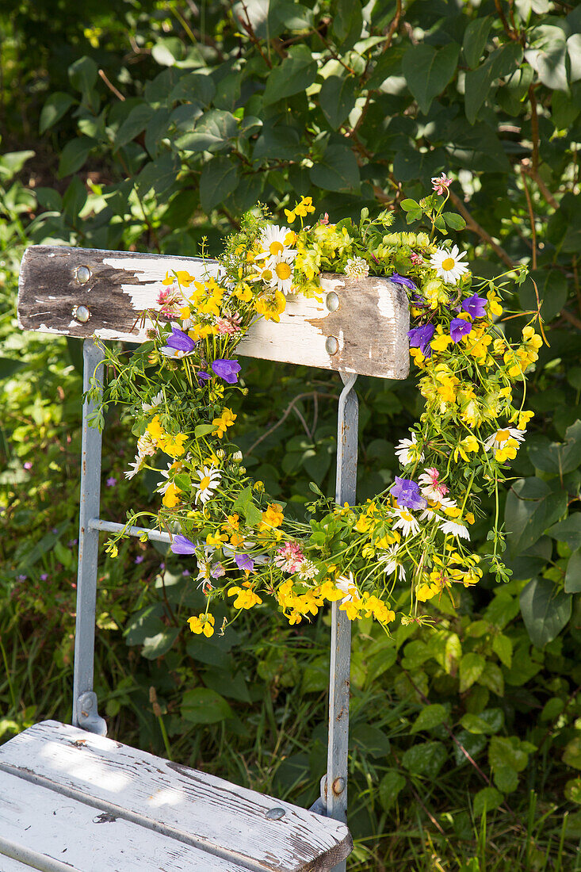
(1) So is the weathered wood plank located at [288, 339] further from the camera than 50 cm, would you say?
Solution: Yep.
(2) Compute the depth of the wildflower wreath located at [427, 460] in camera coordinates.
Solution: Somewhere near 93.4 cm.
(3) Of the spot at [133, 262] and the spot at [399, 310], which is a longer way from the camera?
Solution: The spot at [133, 262] sits farther back.
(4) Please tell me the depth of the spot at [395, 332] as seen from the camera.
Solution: About 91.4 cm.
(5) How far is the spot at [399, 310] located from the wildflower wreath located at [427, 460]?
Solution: Estimated: 12.4 cm.
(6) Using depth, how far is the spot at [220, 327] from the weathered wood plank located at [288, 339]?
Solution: They're about 6.2 cm apart.
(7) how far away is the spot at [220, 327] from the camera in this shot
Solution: The camera is 96.4 cm from the spot at [220, 327].
